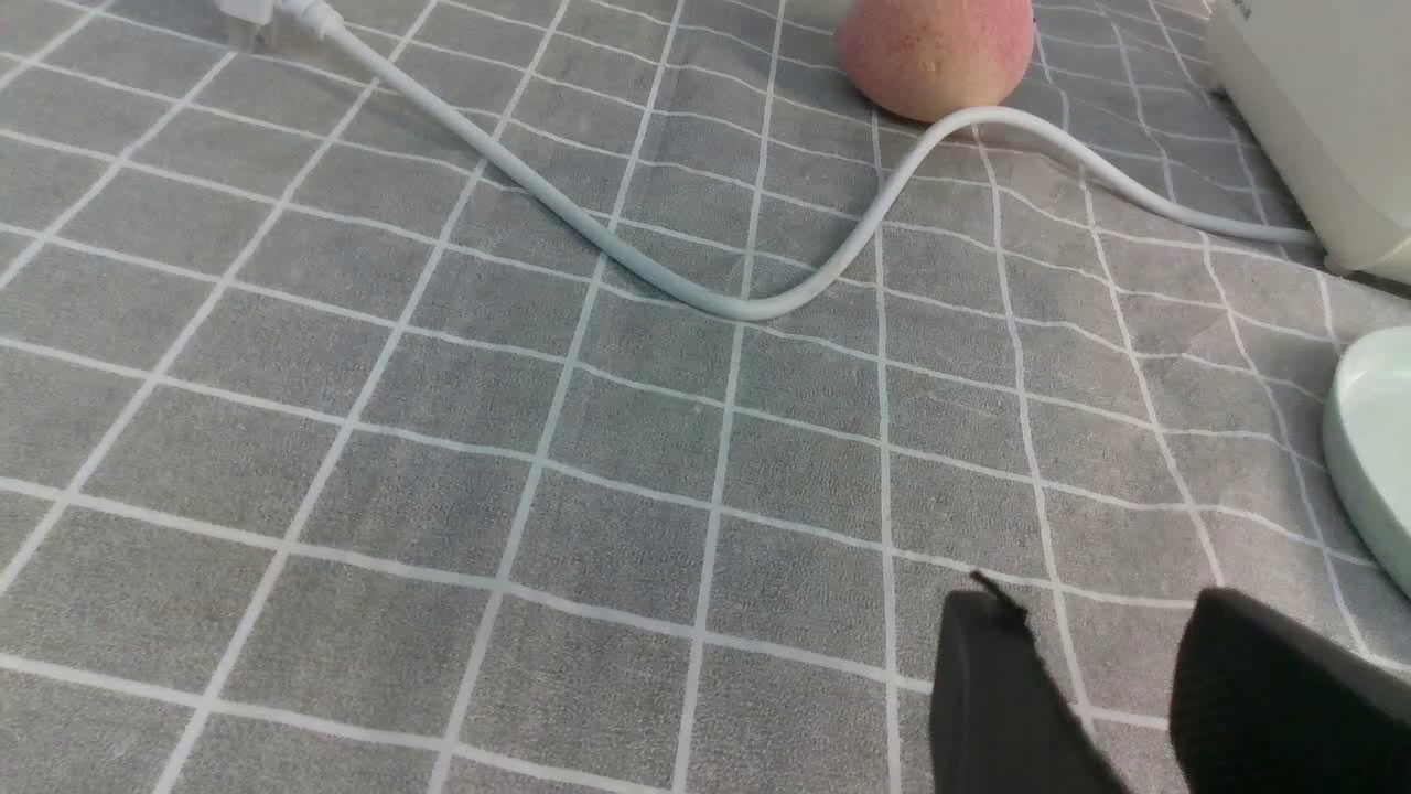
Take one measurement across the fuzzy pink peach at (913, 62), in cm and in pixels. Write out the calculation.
Actual size ≈ 7.5 cm
Endpoints: (840, 62), (1030, 62)
Apparent size = 1030 − 840 = 190 px
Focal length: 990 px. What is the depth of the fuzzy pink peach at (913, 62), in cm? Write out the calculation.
Depth = focal length × actual size ÷ apparent size = 990 × 7.5 ÷ 190 = 39.1 cm
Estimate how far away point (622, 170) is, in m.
0.333
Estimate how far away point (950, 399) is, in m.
0.300
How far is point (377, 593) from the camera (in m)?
0.204
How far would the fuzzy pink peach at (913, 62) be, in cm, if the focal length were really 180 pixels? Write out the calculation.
Depth = focal length × actual size ÷ apparent size = 180 × 7.5 ÷ 190 = 7.1 cm
